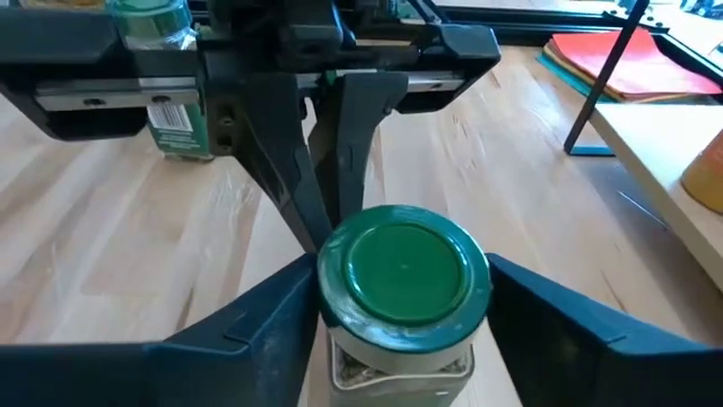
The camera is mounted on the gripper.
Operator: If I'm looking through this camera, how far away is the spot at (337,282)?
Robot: 0.090 m.
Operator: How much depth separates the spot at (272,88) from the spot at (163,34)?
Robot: 0.093 m.
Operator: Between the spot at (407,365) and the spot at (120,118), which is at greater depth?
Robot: The spot at (120,118).
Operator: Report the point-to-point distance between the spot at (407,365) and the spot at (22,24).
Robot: 0.131 m.
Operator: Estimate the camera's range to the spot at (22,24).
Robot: 0.096 m.
